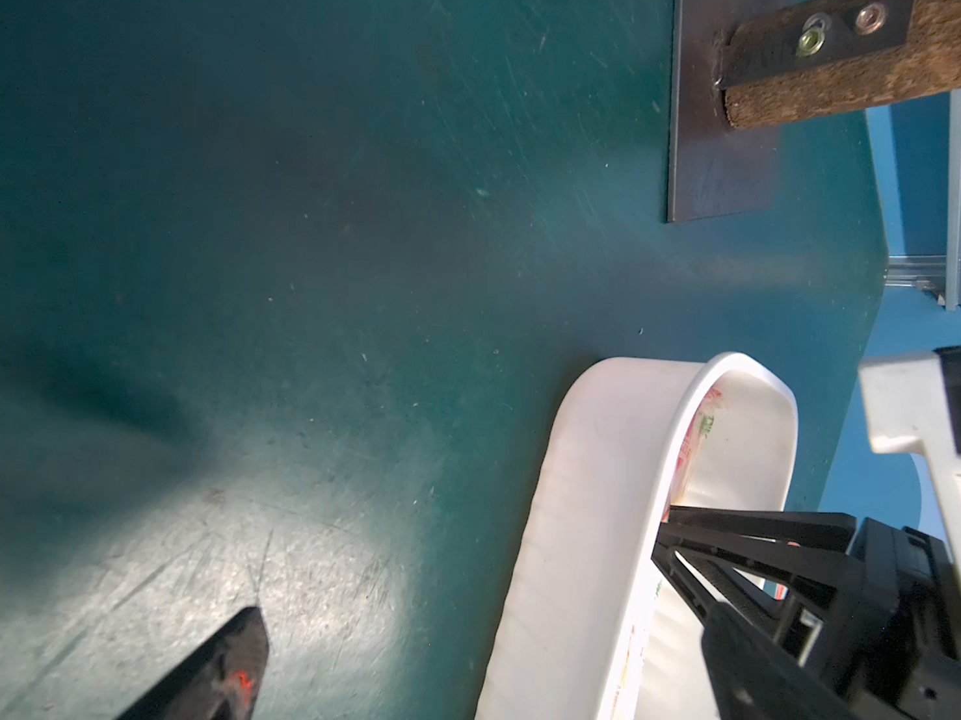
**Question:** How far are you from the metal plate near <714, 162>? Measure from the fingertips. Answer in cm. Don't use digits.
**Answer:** twenty-six centimetres

